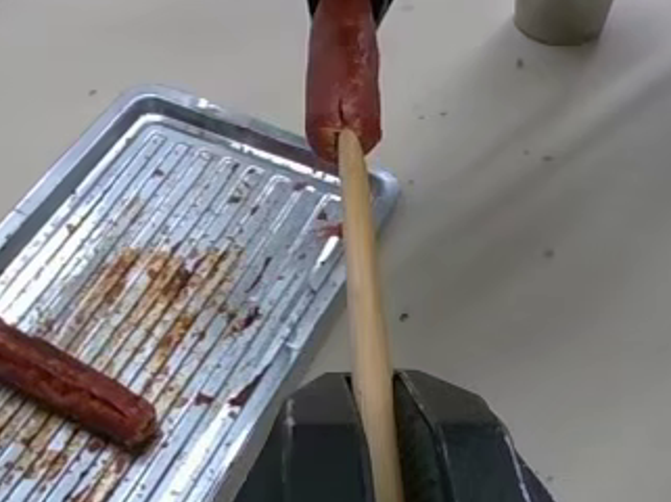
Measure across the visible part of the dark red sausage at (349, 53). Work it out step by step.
Actual size ≈ 1.5 cm
Endpoints: (308, 55), (379, 53)
Size in pixels = sqrt((379 - 308)^2 + (55 - 53)^2) = 71 px
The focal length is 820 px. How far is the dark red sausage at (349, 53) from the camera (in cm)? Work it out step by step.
Distance from the camera = focal length * actual size / size in pixels = 820 * 1.5 / 71 = 17.3 cm
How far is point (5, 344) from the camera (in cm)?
28.8
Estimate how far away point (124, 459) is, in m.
0.274
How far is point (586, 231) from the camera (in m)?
0.327
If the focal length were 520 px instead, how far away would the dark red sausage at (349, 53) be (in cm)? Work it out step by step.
Distance from the camera = focal length * actual size / size in pixels = 520 * 1.5 / 71 = 11.0 cm
